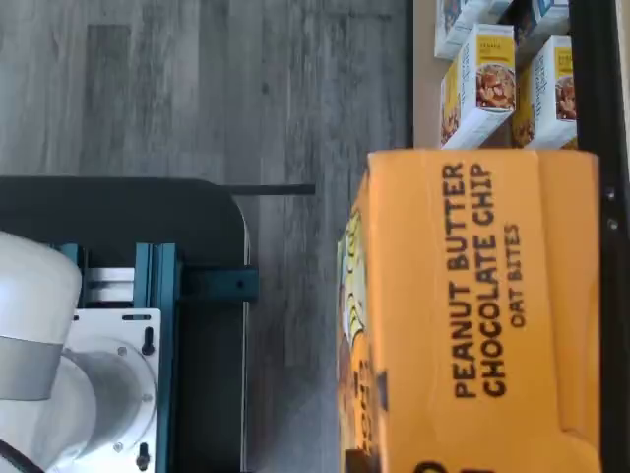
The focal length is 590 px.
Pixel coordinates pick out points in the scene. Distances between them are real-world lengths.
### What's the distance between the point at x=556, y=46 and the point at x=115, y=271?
Somewhere around 27.8 in.

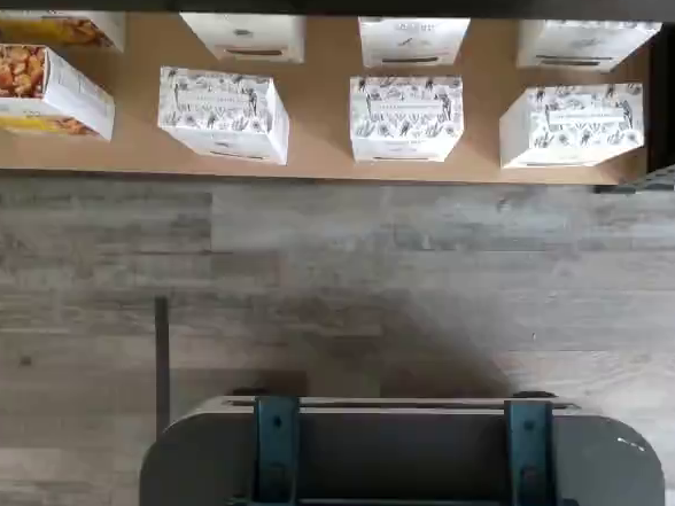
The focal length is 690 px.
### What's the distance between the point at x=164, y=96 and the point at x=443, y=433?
Somewhere around 18.0 in.

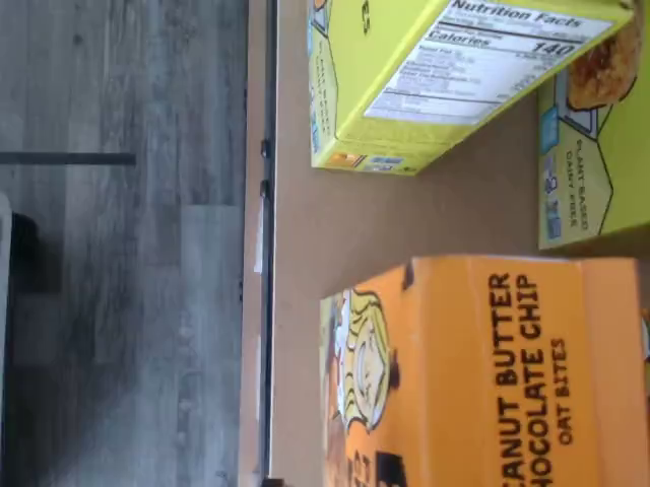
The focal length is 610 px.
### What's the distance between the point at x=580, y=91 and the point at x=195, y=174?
Somewhere around 31.6 in.

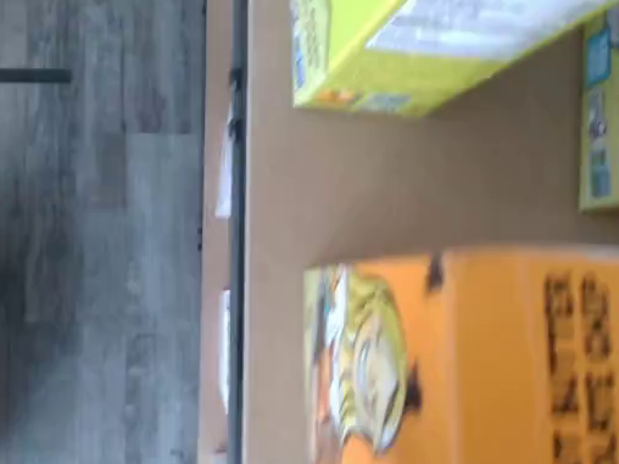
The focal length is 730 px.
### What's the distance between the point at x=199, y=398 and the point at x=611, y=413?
Somewhere around 34.5 in.

